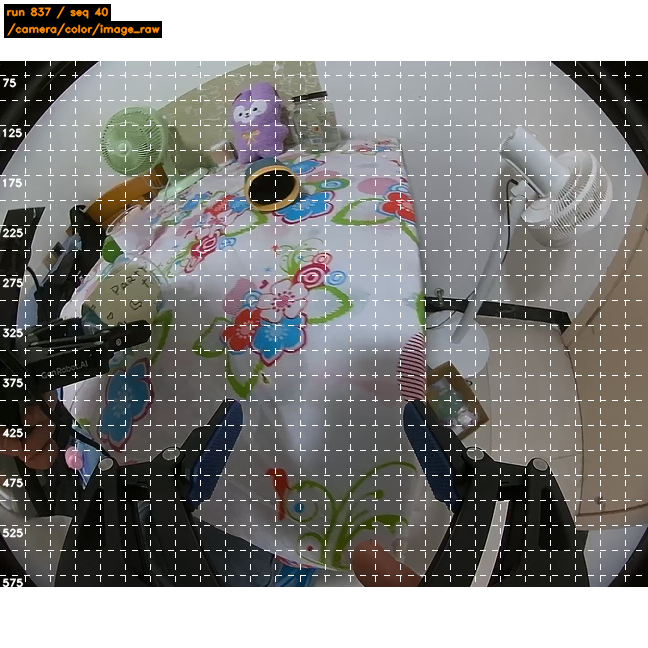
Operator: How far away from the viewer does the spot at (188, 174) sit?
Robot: About 0.537 m from the camera.
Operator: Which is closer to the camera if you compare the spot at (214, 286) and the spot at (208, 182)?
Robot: Looks like the spot at (214, 286).
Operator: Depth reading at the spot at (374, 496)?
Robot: It's about 0.106 m away.
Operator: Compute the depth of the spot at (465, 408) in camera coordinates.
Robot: Its depth is about 0.663 m.
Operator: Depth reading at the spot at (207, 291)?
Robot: Maybe 0.219 m.
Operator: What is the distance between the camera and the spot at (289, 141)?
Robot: 0.471 m or so.
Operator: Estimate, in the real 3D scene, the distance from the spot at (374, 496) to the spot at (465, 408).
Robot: It's about 0.712 m.
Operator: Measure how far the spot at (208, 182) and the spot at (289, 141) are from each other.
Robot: Estimated: 0.223 m.
